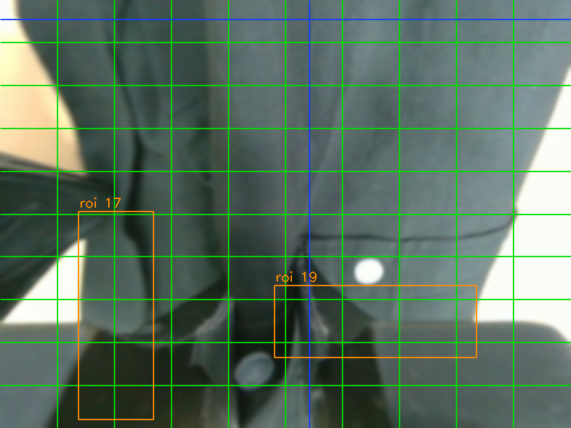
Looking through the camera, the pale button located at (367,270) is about 18.8 centimetres away.
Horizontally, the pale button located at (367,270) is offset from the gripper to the right.
